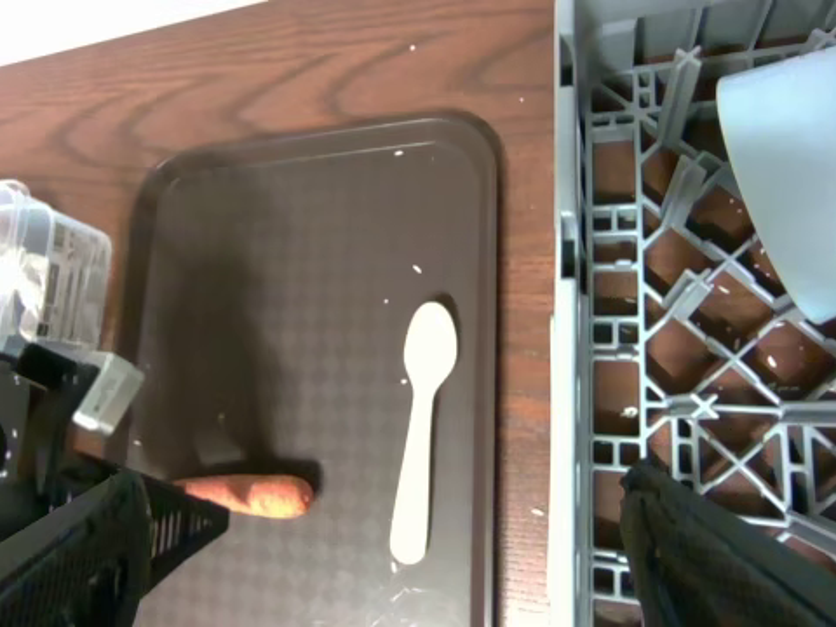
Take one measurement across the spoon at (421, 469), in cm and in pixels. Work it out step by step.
Physical size ≈ 16.1 cm
Opposite edges: (414, 562), (434, 302)
Size in the image = √((434 - 414)² + (562 - 302)²) = 261 px
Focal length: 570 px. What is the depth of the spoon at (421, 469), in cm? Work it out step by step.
Distance = focal length × physical size / size in the image = 570 × 16.1 / 261 = 35.2 cm
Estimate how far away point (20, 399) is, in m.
0.490
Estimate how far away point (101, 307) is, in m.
0.469
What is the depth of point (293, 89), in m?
0.449
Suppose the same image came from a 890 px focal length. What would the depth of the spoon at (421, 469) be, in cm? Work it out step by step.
Distance = focal length × physical size / size in the image = 890 × 16.1 / 261 = 54.9 cm
